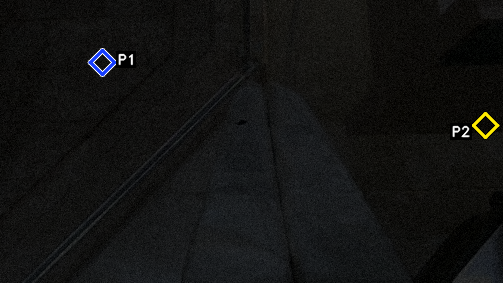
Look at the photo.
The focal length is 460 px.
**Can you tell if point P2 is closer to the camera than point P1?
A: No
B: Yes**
B

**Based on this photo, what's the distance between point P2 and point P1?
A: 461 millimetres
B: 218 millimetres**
A

